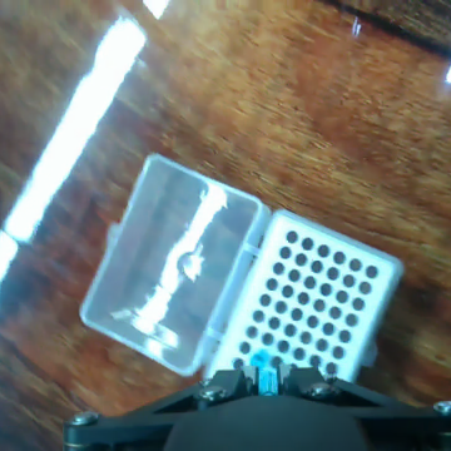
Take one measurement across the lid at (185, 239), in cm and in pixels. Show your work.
Real span ~ 13.3 cm
Edges: (138, 349), (212, 180)
Apparent span = sqrt((212 - 138)**2 + (349 - 180)**2) = 184 px
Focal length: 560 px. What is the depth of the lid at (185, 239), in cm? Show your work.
Distance = focal length * real span / apparent span = 560 * 13.3 / 184 = 40.5 cm
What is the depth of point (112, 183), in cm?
41.7
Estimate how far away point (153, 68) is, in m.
0.418
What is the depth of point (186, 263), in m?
0.406
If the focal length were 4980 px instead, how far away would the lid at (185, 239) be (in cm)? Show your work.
Distance = focal length * real span / apparent span = 4980 * 13.3 / 184 = 360.0 cm
